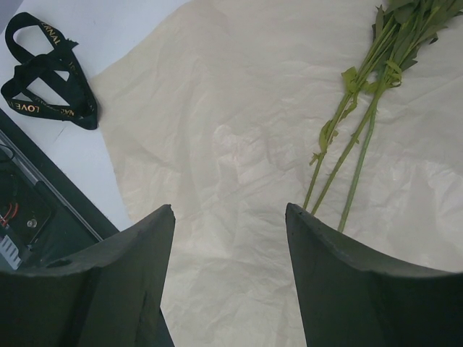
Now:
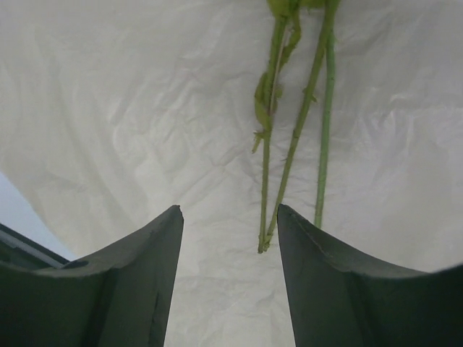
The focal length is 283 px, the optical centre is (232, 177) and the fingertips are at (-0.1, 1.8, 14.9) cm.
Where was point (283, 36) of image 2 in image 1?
[347, 102]
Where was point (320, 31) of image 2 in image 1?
[368, 107]
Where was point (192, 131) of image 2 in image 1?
[271, 142]
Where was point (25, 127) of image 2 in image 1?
[145, 113]
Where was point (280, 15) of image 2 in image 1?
[349, 91]
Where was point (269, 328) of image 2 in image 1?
[279, 317]
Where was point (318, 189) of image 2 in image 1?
[347, 201]
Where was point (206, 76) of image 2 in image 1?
[292, 113]
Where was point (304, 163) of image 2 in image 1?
[341, 181]
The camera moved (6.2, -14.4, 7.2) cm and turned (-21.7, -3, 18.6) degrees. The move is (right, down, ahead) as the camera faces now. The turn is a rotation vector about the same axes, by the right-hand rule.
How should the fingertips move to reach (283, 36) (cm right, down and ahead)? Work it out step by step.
In image 1: (347, 102)
Lens distortion: small
With the camera's turn undone = (347, 102) rotated by (21.7, 3, -18.6) degrees = (336, -83)
Shift in y = -83 - 36 = -119 px
Pixels from centre = -83 - 177 = -260 px
Depth = (focal length * move down - pixels from centre * move ahead) / shift = (283 * (-14.4) - (-260) * 7.2) / (-119) = (-4075.2 - (-1872)) / (-119) = -2203.2 / (-119) = 18.5 cm
Right of the camera = (x - centre x) * depth / focal length = (283 - 232) * 18.5 / 283 = 3.3 cm
Down from the camera = (y - centre y) * depth / focal length = (36 - 177) * 18.5 / 283 = -9.2 cm
From the fingertips = (right, down, depth) - fingertips = (3.3, -9.2, 18.5) - (-0.1, 1.8, 14.9) = (3.4, -11.0, 3.6) cm
Between the fingers? no
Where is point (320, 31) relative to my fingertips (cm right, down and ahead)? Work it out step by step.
In image 1: (368, 107)
Lens distortion: small
With the camera's turn undone = (368, 107) rotated by (21.7, 3, -18.6) degrees = (363, -87)
Shift in y = -87 - 31 = -118 px
Pixels from centre = -87 - 177 = -264 px
Depth = (focal length * move down - pixels from centre * move ahead) / shift = (283 * (-14.4) - (-264) * 7.2) / (-118) = (-4075.2 - (-1900.8)) / (-118) = -2174.4 / (-118) = 18.4 cm
Right of the camera = (x - centre x) * depth / focal length = (320 - 232) * 18.4 / 283 = 5.7 cm
Down from the camera = (y - centre y) * depth / focal length = (31 - 177) * 18.4 / 283 = -9.5 cm
From the fingertips = (right, down, depth) - fingertips = (5.7, -9.5, 18.4) - (-0.1, 1.8, 14.9) = (5.8, -11.3, 3.5) cm
Between the fingers? no
